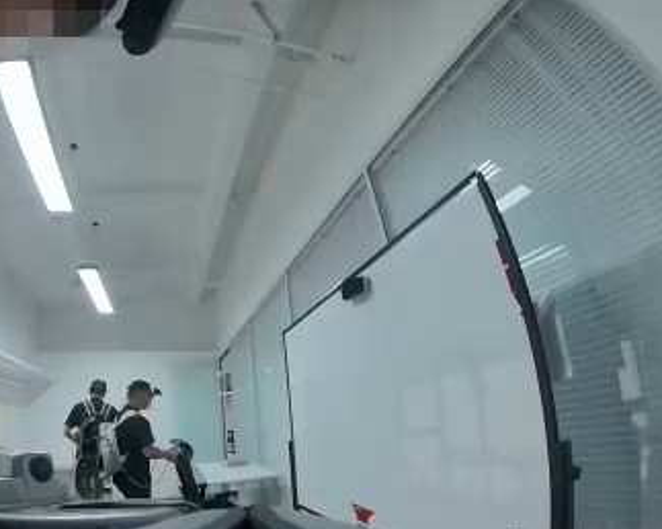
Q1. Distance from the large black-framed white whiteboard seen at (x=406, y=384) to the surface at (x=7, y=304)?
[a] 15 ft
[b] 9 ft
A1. a

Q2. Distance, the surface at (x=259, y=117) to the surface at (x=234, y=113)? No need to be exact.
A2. 1 ft

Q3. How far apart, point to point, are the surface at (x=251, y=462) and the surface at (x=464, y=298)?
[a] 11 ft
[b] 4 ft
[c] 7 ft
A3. a

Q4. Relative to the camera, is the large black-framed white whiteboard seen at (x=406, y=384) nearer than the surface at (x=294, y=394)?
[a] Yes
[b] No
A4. a

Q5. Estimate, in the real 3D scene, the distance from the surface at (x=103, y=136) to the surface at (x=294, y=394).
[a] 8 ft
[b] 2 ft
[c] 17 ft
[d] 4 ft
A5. a

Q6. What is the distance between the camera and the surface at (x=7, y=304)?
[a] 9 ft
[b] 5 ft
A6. a

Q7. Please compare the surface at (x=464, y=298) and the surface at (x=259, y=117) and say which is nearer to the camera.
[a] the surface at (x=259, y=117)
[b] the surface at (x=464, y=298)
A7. b

